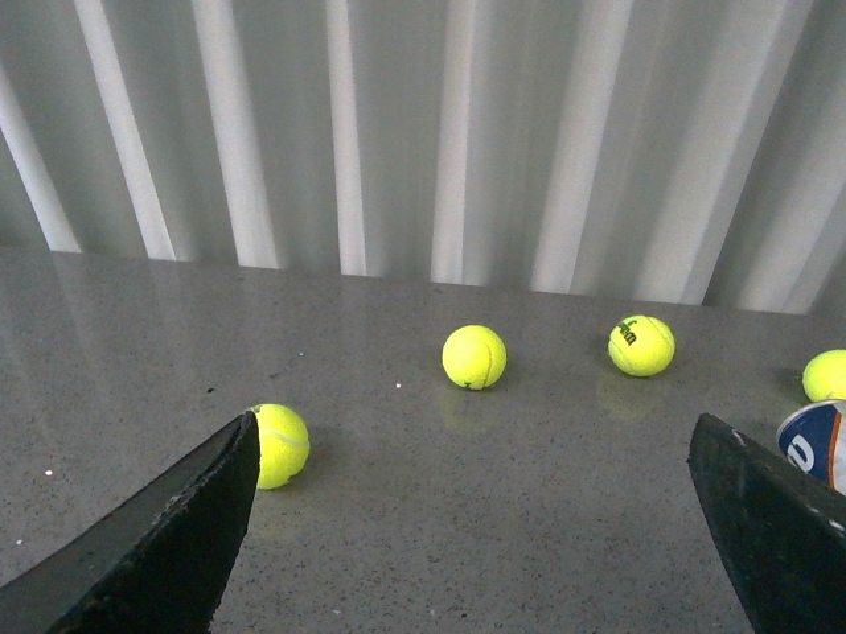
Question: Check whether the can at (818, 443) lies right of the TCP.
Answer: yes

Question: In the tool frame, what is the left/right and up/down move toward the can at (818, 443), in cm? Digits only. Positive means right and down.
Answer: [29.5, 21.0]

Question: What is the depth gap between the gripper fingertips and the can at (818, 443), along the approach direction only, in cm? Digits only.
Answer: 22.3

